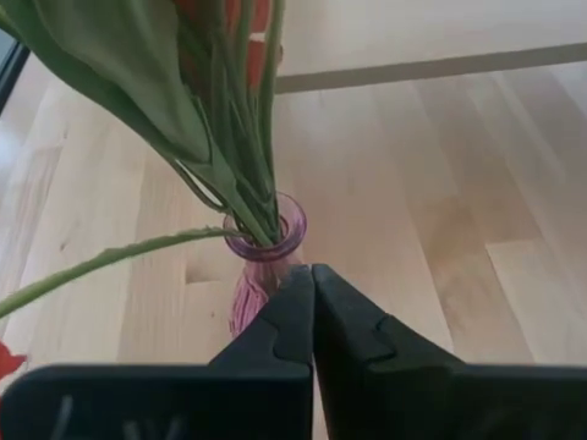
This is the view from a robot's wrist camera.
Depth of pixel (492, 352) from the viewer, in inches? Estimated at 10.7 inches.
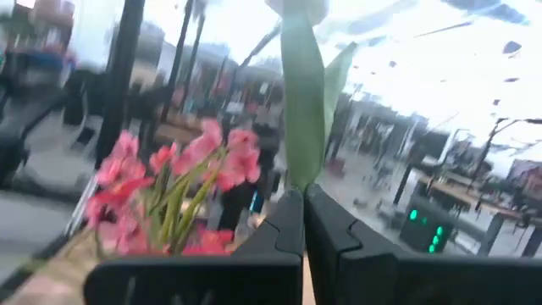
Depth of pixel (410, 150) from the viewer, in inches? Estimated at 150.3 inches.
